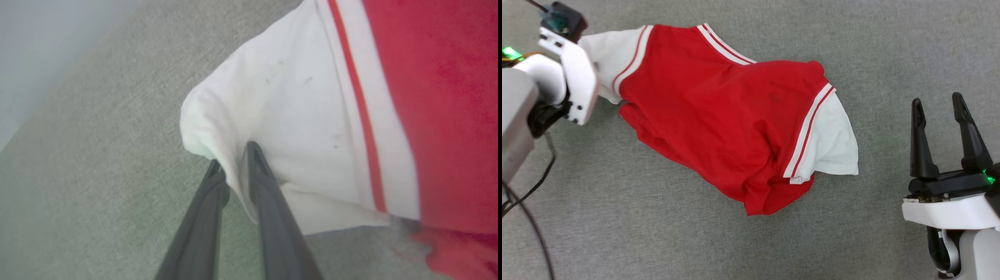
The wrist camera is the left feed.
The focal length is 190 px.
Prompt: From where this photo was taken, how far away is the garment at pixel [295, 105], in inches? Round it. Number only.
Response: 4

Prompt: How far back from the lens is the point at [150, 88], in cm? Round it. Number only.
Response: 13

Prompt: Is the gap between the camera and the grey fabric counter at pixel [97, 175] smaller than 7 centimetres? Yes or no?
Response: No.

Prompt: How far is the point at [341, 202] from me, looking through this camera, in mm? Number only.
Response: 89

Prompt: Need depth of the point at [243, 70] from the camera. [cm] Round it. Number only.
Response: 11

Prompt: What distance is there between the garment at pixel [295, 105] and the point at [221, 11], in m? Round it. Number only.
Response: 0.08

